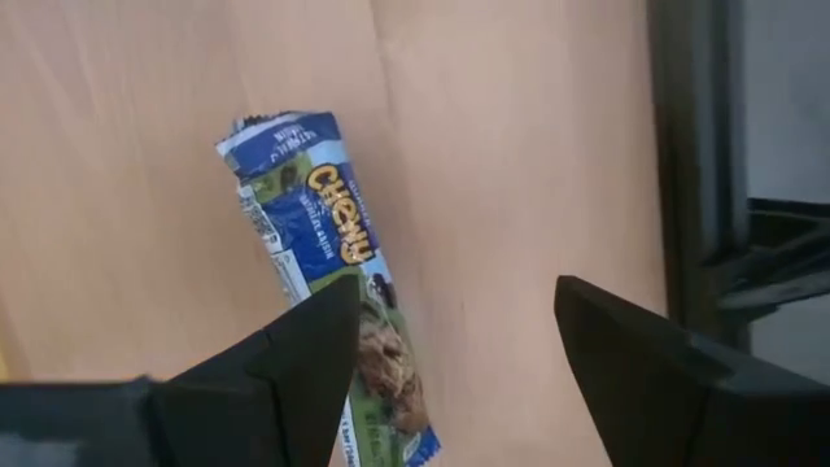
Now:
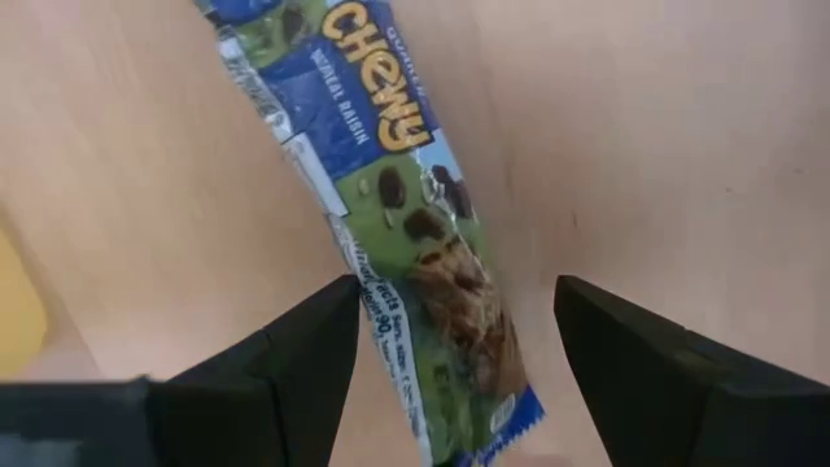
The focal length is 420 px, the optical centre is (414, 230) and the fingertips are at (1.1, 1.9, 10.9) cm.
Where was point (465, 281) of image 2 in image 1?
[390, 351]
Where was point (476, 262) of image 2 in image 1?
[398, 338]
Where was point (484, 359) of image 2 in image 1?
[401, 406]
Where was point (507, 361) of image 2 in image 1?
[416, 407]
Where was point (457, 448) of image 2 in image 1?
out of view
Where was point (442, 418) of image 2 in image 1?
[370, 451]
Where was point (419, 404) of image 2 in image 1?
[354, 442]
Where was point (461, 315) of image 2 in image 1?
[385, 376]
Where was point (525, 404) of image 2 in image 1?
[427, 440]
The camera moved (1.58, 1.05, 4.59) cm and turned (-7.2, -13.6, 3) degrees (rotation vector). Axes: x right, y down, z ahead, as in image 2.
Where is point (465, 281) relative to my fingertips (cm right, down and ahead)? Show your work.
Same point in image 1: (390, 351)
Lens distortion: small
With the camera's turn undone = (390, 351) rotated by (7.2, 13.6, -3) degrees = (495, 295)
Disparity in x = 495 - 465 = 30 px
Pixels from centre = 495 - 414 = 81 px
Depth = (focal length * move right - pixels from centre * move ahead) / disparity = (420 * 1.58 - 81 * 4.59) / 30 = (663.6 - 371.79) / 30 = 291.81 / 30 = 9.7 cm
Right of the camera = (x - centre x) * depth / focal length = (465 - 414) * 9.7 / 420 = 1.2 cm
Down from the camera = (y - centre y) * depth / focal length = (281 - 230) * 9.7 / 420 = 1.2 cm
Offset = (right, down, depth) - fingertips = (1.2, 1.2, 9.7) - (1.1, 1.9, 10.9) = (0.1, -0.7, -1.2) cm
Between the fingers? maybe
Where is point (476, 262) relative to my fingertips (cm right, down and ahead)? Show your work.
Same point in image 1: (398, 338)
Lens distortion: small
With the camera's turn undone = (398, 338) rotated by (7.2, 13.6, -3) degrees = (502, 283)
Disparity in x = 502 - 476 = 26 px
Pixels from centre = 502 - 414 = 88 px
Depth = (focal length * move right - pixels from centre * move ahead) / disparity = (420 * 1.58 - 88 * 4.59) / 26 = (663.6 - 403.92) / 26 = 259.68 / 26 = 10.0 cm
Right of the camera = (x - centre x) * depth / focal length = (476 - 414) * 10.0 / 420 = 1.5 cm
Down from the camera = (y - centre y) * depth / focal length = (262 - 230) * 10.0 / 420 = 0.8 cm
Offset = (right, down, depth) - fingertips = (1.5, 0.8, 10.0) - (1.1, 1.9, 10.9) = (0.4, -1.1, -0.9) cm
Between the fingers? maybe
